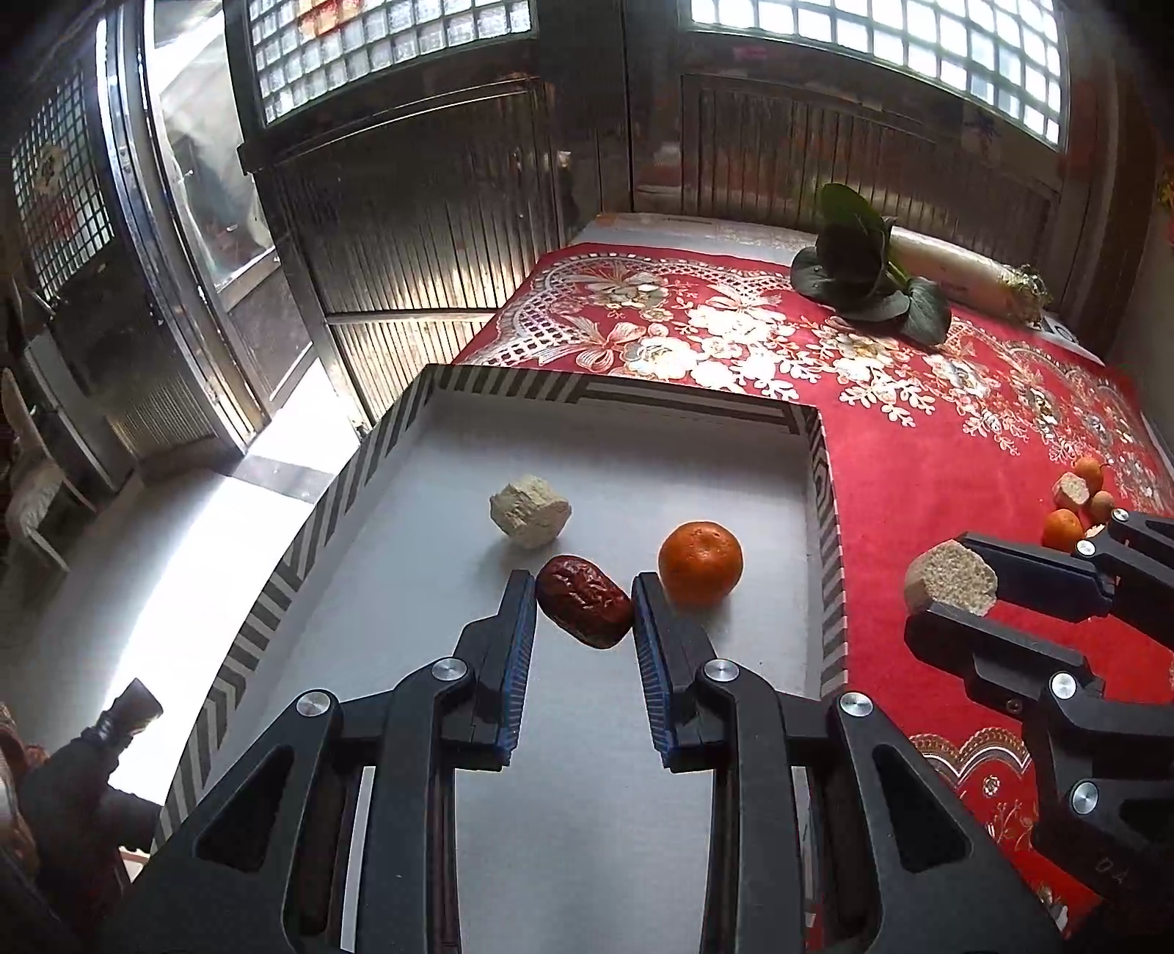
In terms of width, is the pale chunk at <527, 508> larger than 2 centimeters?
yes
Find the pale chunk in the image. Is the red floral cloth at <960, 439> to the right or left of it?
right
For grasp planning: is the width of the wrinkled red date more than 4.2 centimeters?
no
